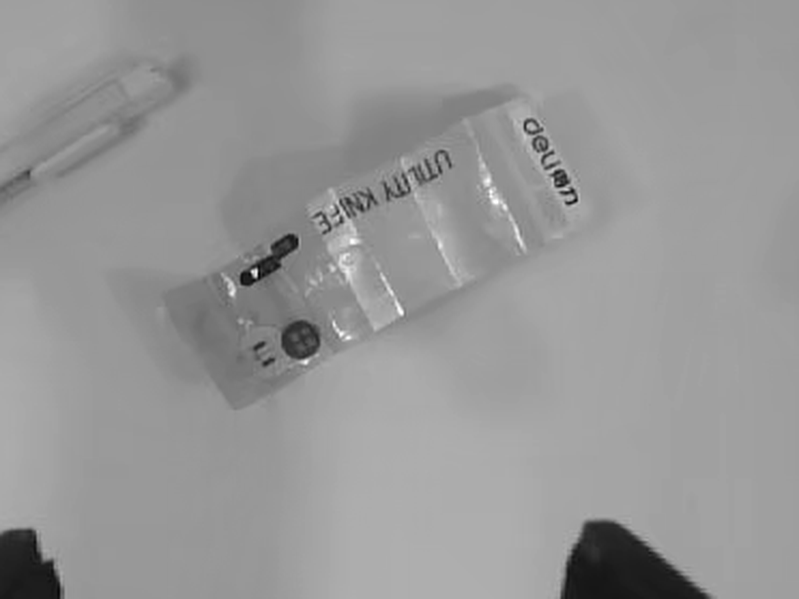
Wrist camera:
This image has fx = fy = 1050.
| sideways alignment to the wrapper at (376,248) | right by 2 cm |
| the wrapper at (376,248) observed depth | 28 cm |
